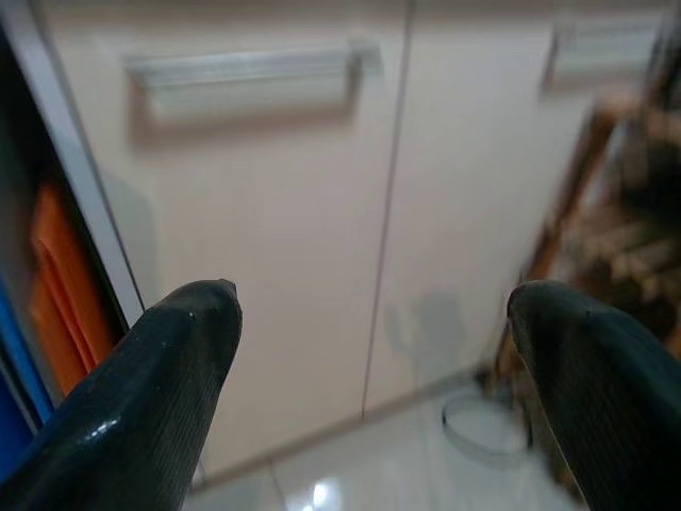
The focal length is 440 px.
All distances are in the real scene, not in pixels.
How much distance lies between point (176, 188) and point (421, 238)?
331 mm

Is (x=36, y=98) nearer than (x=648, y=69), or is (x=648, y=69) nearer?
(x=36, y=98)

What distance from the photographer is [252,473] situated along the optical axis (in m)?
0.808

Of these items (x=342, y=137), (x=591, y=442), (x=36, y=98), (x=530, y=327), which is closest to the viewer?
(x=591, y=442)

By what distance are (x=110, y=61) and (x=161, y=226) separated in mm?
149

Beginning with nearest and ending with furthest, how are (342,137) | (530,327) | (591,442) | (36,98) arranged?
(591,442) < (530,327) < (36,98) < (342,137)

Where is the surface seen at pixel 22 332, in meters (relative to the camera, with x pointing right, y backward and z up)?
(-0.243, -0.331, -0.056)

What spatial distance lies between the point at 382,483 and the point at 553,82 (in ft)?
2.334

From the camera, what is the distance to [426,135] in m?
0.492

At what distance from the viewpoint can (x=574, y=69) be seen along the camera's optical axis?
1.737 ft

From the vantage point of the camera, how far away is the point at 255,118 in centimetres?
38.8

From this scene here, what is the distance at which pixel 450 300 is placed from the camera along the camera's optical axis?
74.0 centimetres

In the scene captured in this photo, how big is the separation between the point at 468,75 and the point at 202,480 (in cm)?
78.8

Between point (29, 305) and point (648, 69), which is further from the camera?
point (648, 69)

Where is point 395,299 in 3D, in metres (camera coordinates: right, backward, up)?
(0.079, -0.662, -0.063)

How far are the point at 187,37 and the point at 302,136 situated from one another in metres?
0.133

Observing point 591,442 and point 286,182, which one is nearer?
point 591,442

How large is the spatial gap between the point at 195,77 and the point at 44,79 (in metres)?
0.101

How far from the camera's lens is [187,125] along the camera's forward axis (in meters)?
0.364

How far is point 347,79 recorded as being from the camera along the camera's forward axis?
0.406 metres

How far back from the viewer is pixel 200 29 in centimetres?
32.3

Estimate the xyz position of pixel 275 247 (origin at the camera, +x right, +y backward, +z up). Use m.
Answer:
(-0.076, -0.490, 0.012)

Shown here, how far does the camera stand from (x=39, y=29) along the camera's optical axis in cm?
28.7
